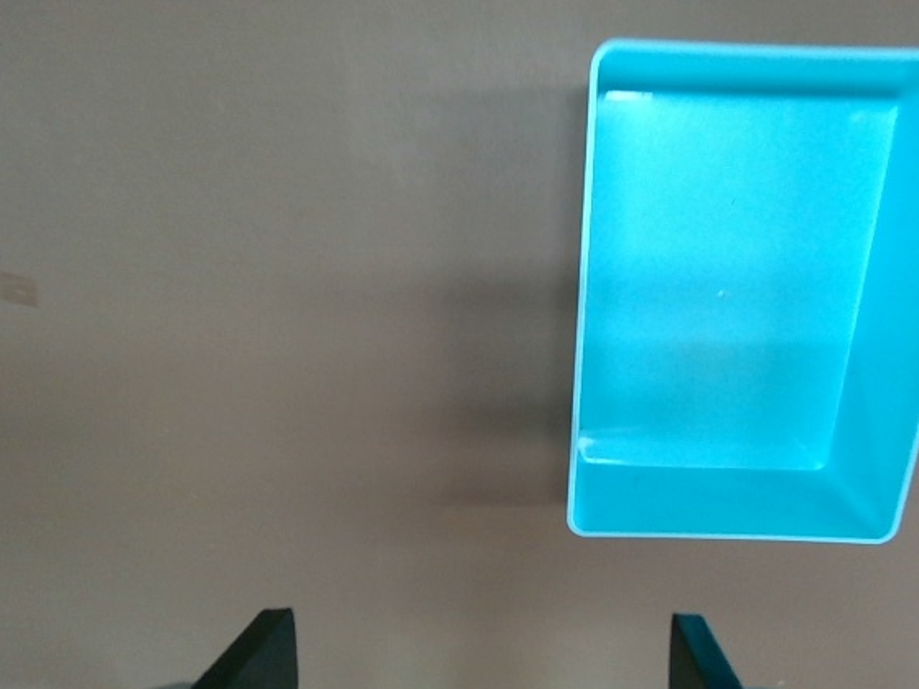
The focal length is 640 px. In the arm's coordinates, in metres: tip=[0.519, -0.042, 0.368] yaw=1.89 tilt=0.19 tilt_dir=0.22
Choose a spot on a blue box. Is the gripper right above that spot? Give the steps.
Blue box: pixel (784, 196)
Spot straight below the gripper: (521, 332)
Gap right in the picture ≈ 0.202 m
Gap up in the picture ≈ 0.104 m
Picture right, in the arm's axes = (cos(yaw), sin(yaw)) = (cos(1.89), sin(1.89)) = (-0.314, 0.949)
Picture up, in the arm's axes = (-sin(yaw), cos(yaw)) = (-0.949, -0.314)
Move = gap right · picture right + gap up · picture up = 0.202 · (-0.314, 0.949) + 0.104 · (-0.949, -0.314) = (-0.162, 0.159) m
Goal = tip + move = (0.519, -0.042) + (-0.162, 0.159) = (0.357, 0.117) m
Length of the move = √((-0.162)² + 0.159²) = 0.227 m
Lined up (within 0.02 m)? 0.227 ≥ 0.02, so no
